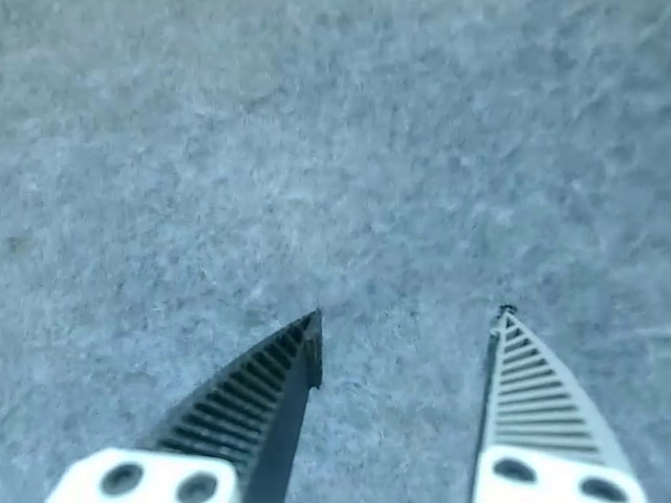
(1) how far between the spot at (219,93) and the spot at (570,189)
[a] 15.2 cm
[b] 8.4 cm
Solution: [a]
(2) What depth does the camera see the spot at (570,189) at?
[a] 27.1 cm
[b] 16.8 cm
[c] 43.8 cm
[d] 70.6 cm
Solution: [b]
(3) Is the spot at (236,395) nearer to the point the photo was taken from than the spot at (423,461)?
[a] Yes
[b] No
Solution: [a]
